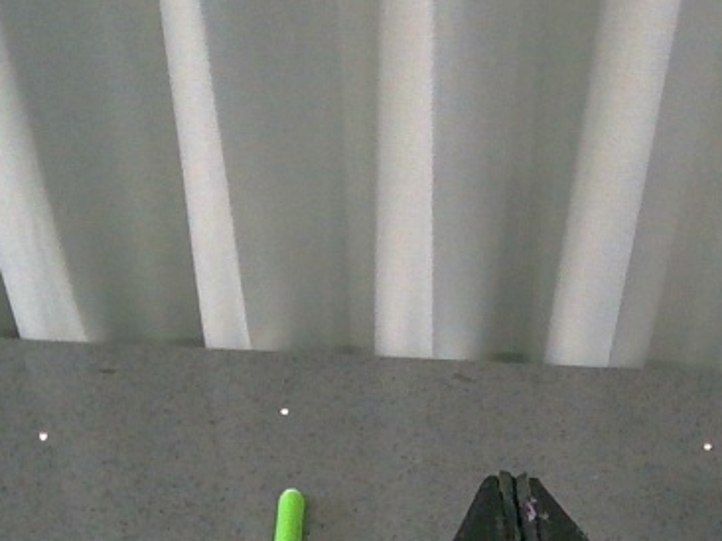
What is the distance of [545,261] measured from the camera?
2.098 feet

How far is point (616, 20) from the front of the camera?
1.718 feet

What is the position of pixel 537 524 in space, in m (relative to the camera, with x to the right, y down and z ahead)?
(0.019, 0.028, 0.082)

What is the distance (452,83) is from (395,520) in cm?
28.9

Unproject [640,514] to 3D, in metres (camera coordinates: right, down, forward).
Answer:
(0.180, 0.157, 0.484)

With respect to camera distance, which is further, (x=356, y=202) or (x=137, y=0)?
(x=356, y=202)

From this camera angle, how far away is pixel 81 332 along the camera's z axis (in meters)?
0.68

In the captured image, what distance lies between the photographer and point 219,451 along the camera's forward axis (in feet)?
1.79

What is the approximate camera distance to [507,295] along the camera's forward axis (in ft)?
2.15

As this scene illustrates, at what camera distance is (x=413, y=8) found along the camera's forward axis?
0.52 m

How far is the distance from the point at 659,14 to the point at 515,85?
0.350 feet

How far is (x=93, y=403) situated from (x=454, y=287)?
289 mm

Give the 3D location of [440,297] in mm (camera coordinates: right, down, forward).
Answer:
(64, 22, 625)

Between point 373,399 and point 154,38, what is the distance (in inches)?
12.08

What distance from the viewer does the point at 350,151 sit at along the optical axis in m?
0.62

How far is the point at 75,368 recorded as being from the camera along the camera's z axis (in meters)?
0.65

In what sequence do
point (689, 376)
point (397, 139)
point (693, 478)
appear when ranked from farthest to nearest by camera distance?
1. point (689, 376)
2. point (397, 139)
3. point (693, 478)

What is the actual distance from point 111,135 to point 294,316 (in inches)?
7.91

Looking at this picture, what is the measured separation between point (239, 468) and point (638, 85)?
37.3cm

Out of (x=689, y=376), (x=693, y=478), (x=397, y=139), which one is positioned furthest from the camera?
(x=689, y=376)

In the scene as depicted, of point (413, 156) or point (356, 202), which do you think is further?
point (356, 202)

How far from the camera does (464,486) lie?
509 millimetres

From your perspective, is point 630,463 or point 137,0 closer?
point 630,463
